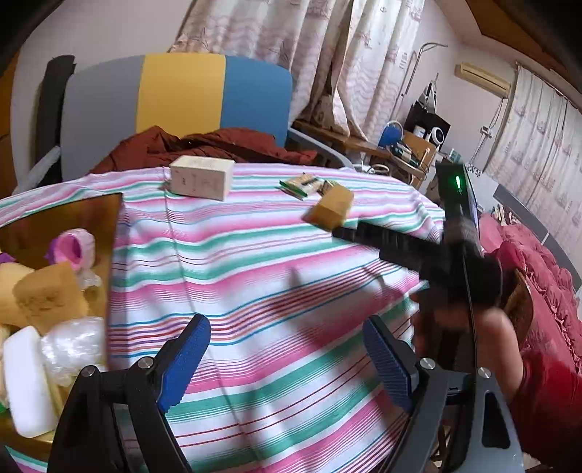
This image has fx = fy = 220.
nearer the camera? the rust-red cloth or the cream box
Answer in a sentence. Comparing the rust-red cloth and the cream box, the smaller distance from the camera belongs to the cream box.
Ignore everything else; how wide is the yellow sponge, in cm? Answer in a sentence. The yellow sponge is approximately 5.1 cm in width.
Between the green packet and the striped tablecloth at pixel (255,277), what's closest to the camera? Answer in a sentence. In the depth comparison of the green packet and the striped tablecloth, the closer one is the striped tablecloth.
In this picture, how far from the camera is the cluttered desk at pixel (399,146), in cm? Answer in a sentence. The range from the camera to the cluttered desk is 166.2 cm.
